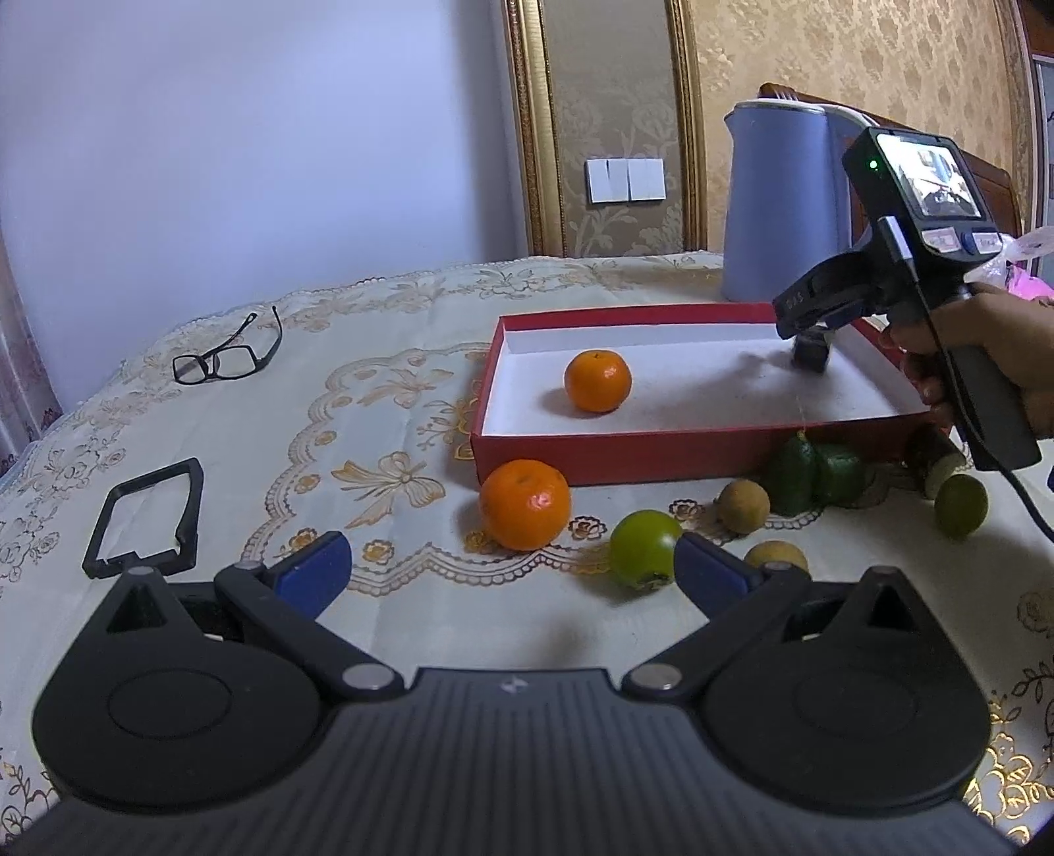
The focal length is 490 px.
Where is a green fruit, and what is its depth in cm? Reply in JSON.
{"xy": [645, 536], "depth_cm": 18.9}
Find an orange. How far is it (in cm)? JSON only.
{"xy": [525, 500], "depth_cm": 21.5}
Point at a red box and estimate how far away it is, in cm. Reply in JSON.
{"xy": [719, 394], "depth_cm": 32.7}
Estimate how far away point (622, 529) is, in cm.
19.7
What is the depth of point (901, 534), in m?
0.19
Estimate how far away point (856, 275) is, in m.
0.22
